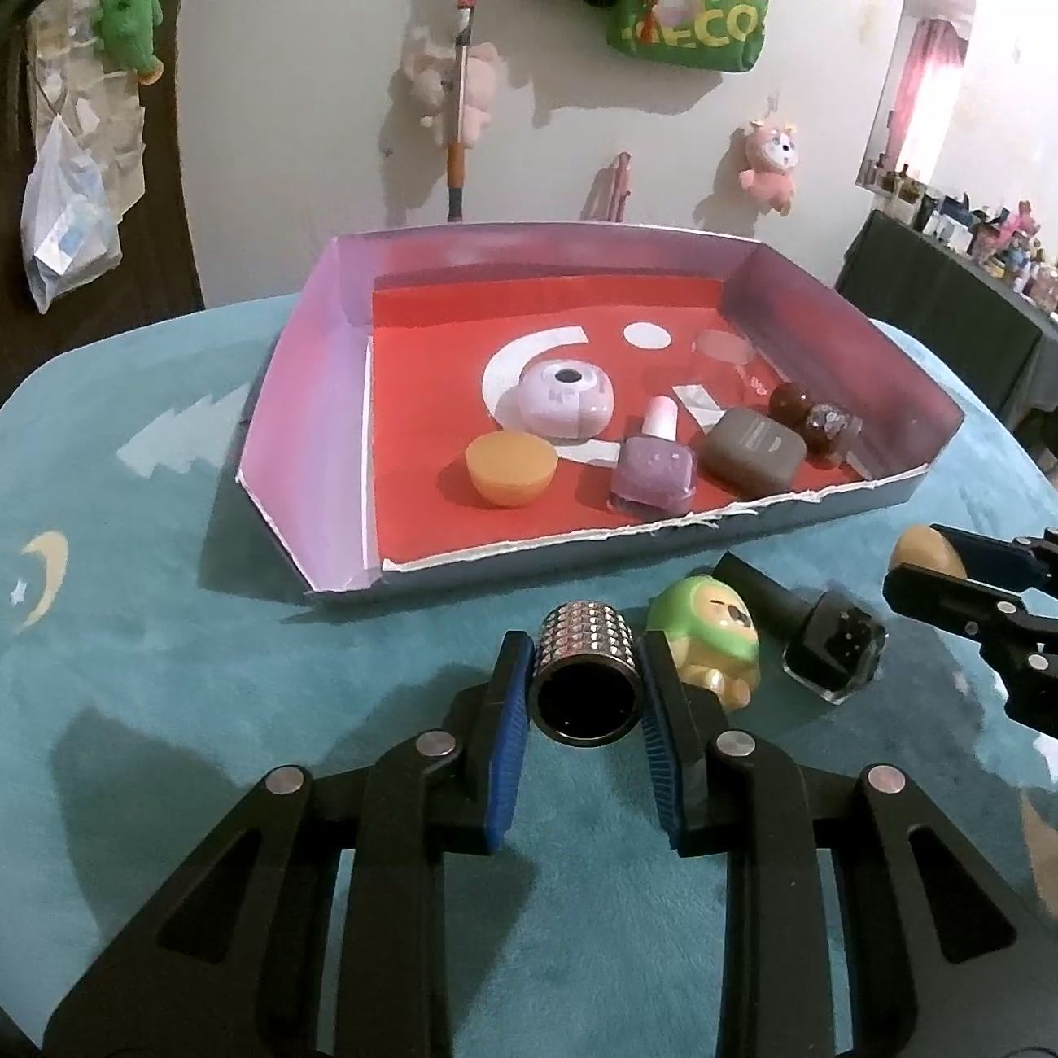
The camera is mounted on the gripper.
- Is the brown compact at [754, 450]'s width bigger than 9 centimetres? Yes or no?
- no
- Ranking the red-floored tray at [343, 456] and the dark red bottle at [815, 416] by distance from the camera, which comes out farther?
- My answer is the dark red bottle.
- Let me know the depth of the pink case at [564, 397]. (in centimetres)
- Somewhere near 22.6 centimetres.
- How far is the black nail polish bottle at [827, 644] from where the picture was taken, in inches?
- Maybe 6.5 inches.
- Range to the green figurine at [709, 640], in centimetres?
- Roughly 14.4 centimetres.
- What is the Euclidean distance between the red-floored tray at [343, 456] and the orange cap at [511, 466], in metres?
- About 0.081 metres, straight-line.
